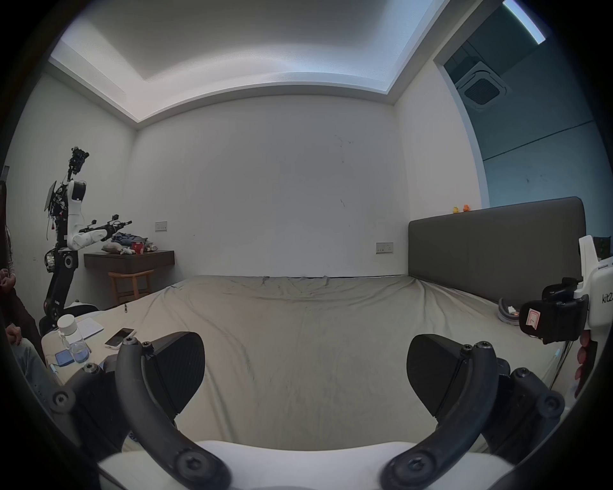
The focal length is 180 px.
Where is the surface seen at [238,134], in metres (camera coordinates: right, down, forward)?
(-0.665, -1.089, 1.473)

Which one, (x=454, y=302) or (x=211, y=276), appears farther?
(x=211, y=276)

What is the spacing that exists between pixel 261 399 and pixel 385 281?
4.089 feet

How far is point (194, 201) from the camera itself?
1.472 meters

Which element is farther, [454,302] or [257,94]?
[257,94]

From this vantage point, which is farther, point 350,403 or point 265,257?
point 265,257

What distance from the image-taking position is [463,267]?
84.3 cm

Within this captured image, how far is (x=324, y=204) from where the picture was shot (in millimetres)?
1521

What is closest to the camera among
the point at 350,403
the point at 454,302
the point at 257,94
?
the point at 350,403

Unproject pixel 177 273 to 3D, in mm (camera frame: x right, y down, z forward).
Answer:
(-1270, 271, 1488)

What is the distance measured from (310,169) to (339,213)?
1.527ft

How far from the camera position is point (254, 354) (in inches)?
18.00

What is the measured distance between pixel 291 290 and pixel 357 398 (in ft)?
2.910

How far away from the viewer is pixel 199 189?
1.470 metres

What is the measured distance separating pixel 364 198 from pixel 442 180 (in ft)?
2.284

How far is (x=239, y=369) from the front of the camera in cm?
38.0

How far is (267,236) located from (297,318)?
3.037 feet

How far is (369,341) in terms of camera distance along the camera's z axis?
1.713 feet

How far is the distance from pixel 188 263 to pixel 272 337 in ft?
4.513

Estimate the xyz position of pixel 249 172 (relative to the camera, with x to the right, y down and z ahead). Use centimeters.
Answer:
(-50.8, -65.8, 148.9)

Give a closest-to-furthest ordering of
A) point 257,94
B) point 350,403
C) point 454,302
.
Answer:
point 350,403
point 454,302
point 257,94

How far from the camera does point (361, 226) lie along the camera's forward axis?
60.48 inches

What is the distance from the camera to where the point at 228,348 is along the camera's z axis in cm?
47.1
